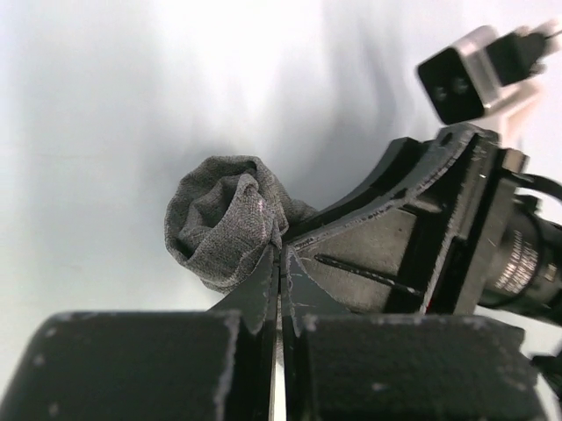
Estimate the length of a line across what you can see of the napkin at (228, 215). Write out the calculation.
True size: about 5.3 cm
Edge pixels: (181, 265), (271, 171)
Size in the image = sqrt((271 - 181)^2 + (265 - 171)^2) = 130 px
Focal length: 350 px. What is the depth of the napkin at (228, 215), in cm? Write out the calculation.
Distance from the camera = focal length * true size / size in the image = 350 * 5.3 / 130 = 14.3 cm
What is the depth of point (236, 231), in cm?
13.2
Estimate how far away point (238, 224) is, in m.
0.13
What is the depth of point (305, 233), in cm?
15.4
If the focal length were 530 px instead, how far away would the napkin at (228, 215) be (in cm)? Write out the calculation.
Distance from the camera = focal length * true size / size in the image = 530 * 5.3 / 130 = 21.6 cm
